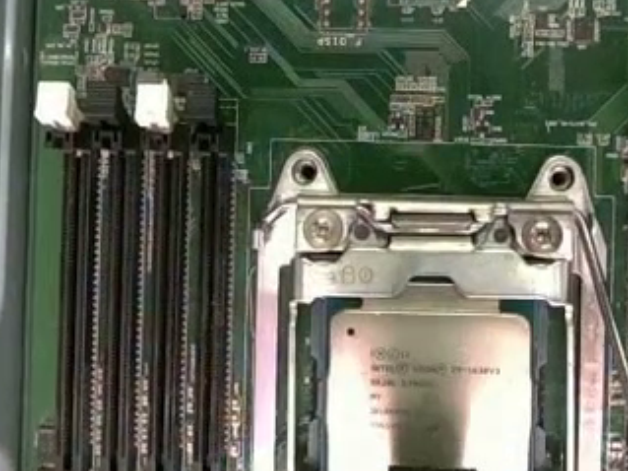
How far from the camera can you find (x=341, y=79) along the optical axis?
0.560 ft

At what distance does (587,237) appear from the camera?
0.529 ft

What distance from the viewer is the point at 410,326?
0.539 ft

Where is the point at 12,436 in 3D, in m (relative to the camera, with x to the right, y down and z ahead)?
(-0.067, 0.044, 0.183)

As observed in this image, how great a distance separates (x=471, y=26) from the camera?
167 mm

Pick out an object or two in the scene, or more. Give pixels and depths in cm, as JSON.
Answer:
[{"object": "cpu cover", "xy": [426, 272], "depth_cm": 16.4}]

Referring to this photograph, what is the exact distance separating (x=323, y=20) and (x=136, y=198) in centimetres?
5.7

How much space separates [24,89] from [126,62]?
0.02 m

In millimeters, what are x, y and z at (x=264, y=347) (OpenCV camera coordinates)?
(-10, 24, 175)

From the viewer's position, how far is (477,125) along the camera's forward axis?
0.550ft

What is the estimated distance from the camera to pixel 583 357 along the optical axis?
0.17 m

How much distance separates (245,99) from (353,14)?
0.03 m

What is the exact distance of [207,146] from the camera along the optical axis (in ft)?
0.54

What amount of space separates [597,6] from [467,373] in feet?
0.28

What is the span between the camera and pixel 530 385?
163mm
